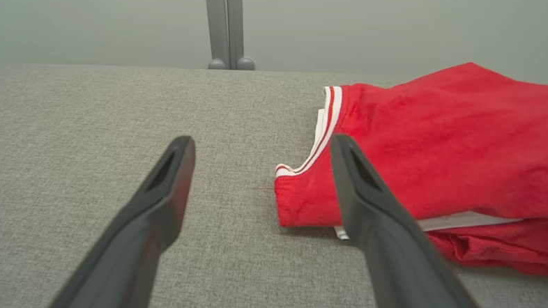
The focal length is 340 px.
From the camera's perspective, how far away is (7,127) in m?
0.309

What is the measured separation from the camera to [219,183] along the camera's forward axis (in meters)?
0.266

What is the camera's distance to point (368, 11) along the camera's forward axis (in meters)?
0.632

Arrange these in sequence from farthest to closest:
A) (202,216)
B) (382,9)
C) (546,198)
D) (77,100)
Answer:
(382,9), (77,100), (202,216), (546,198)

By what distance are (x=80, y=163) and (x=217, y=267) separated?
151 mm

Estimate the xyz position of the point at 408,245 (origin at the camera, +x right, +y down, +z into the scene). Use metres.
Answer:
(0.027, 0.019, 0.075)

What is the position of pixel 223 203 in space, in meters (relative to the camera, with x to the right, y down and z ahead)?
(-0.037, 0.035, 0.253)

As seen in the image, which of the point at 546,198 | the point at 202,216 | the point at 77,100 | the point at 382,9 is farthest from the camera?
the point at 382,9

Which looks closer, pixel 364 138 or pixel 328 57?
pixel 364 138

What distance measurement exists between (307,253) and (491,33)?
0.653 metres

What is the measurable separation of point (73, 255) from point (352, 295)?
0.173 meters

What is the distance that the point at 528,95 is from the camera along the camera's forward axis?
9.72 inches

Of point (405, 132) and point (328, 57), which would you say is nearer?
point (405, 132)

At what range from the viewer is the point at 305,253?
0.229 m

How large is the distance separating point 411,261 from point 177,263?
17.5 centimetres

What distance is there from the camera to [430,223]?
214mm

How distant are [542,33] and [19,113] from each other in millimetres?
856

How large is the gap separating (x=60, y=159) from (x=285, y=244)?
0.198 meters

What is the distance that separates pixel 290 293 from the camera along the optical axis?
0.210 metres

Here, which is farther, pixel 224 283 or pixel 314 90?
pixel 314 90

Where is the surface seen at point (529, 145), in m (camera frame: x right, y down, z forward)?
(0.144, -0.005, 0.203)

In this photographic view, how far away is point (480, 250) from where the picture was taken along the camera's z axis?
20.5 cm

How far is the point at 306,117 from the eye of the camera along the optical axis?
1.123 feet
